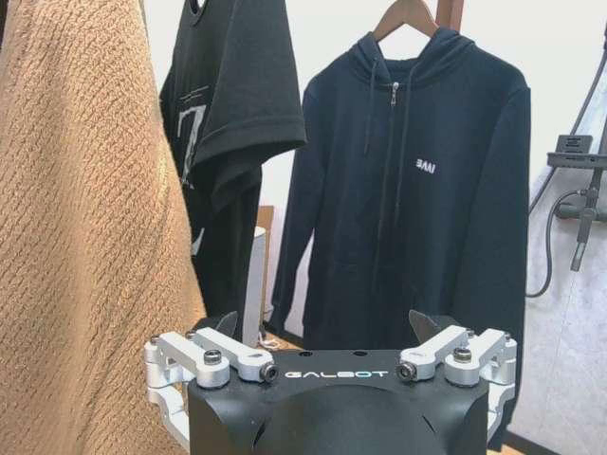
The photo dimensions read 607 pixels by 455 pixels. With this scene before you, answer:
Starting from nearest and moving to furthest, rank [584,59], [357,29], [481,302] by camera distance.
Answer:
[481,302] < [584,59] < [357,29]

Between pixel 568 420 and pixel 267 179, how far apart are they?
1658mm

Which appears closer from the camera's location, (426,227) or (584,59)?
(426,227)

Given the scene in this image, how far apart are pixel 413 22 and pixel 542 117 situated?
0.92m

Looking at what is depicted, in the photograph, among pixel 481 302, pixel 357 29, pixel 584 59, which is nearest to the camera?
pixel 481 302

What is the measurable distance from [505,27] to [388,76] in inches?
39.26

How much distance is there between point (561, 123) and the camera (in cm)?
126.9

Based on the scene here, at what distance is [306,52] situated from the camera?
189.4 centimetres

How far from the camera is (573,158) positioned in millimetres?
1159

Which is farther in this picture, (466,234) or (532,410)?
(532,410)

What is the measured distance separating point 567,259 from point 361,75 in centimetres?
107.0

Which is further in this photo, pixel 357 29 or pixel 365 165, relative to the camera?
pixel 357 29

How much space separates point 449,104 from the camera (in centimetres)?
61.8

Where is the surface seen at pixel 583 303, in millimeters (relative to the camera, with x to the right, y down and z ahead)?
(962, 248, 1277)

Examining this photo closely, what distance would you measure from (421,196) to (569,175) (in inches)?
36.99

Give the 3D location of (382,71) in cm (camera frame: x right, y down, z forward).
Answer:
(14.2, -29.3, 68.0)

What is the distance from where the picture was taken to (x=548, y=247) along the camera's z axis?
1286 millimetres

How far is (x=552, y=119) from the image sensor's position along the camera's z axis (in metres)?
1.28

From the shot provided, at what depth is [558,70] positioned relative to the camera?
4.147ft

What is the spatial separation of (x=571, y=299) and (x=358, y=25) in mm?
1429

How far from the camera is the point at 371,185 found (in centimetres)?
70.4

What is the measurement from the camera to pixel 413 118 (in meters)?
0.65

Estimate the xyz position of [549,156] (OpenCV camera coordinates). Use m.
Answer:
(0.792, -0.243, 1.199)
